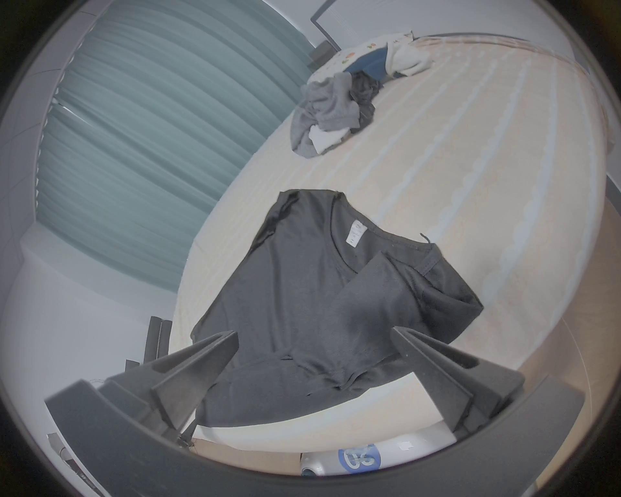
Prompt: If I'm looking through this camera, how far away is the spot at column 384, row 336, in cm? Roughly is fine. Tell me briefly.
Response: Along the camera's viewing axis, the spot at column 384, row 336 is 13 centimetres out.

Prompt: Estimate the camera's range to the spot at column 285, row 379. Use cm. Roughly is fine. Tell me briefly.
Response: Looking through the camera, the spot at column 285, row 379 is about 19 centimetres away.

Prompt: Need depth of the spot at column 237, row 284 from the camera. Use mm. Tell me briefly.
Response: Measured from the camera, the spot at column 237, row 284 is 384 millimetres away.

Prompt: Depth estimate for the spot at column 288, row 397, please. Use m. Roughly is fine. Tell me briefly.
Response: Looking through the camera, the spot at column 288, row 397 is about 0.17 metres away.

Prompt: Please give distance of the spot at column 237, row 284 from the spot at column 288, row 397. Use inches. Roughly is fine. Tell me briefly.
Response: The spot at column 237, row 284 and the spot at column 288, row 397 are 11 inches apart.

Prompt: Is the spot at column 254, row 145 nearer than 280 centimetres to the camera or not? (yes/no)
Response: Yes.

